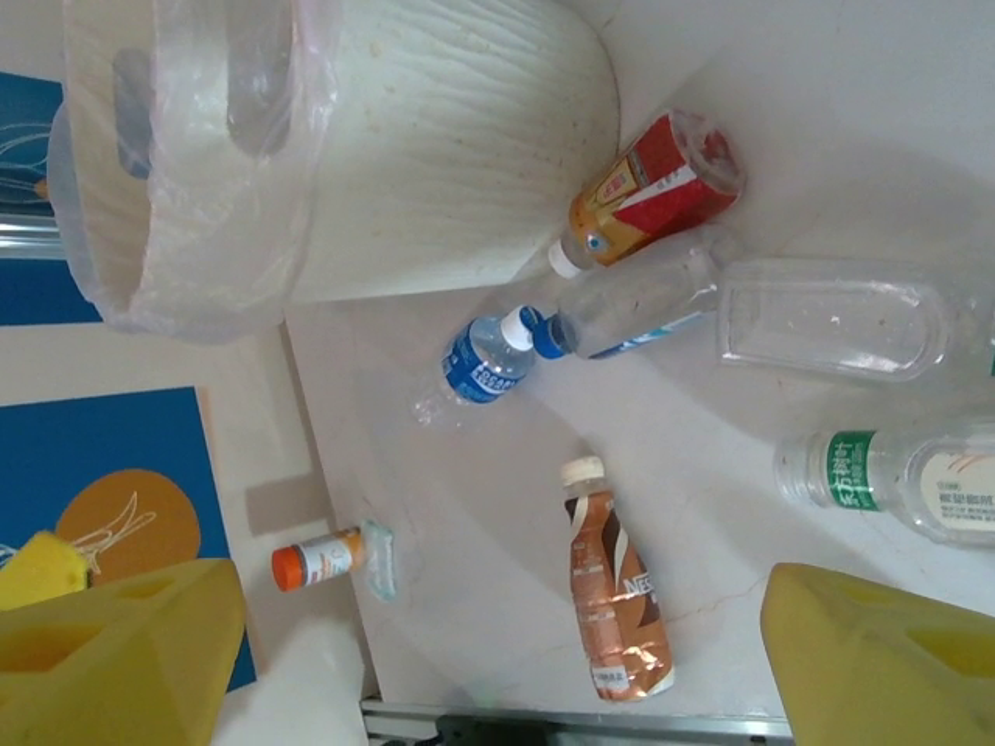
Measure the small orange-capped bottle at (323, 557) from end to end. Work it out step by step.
True size ≈ 10.9 cm
Edge pixels: (273, 572), (363, 546)
Size in pixels = √((363 - 273)² + (572 - 546)²) = 94 px
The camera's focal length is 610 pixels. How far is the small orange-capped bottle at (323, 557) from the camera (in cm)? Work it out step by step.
Depth = focal length × true size / size in pixels = 610 × 10.9 / 94 = 70.7 cm
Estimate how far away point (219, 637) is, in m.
0.09
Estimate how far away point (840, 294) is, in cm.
27.1
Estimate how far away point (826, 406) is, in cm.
33.9
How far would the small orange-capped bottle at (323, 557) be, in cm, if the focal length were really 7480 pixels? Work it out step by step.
Depth = focal length × true size / size in pixels = 7480 × 10.9 / 94 = 867.4 cm
